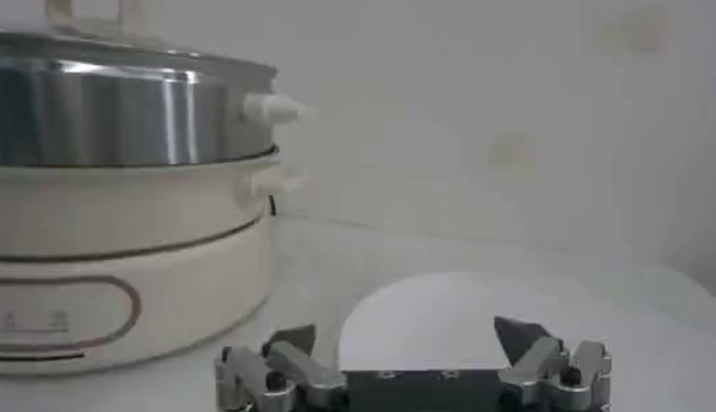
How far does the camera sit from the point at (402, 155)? 678 millimetres
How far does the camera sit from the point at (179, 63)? 300 millimetres
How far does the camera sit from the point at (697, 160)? 589 millimetres
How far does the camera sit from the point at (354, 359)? 314 millimetres
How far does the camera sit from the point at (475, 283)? 454 millimetres
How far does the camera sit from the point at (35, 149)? 270 millimetres
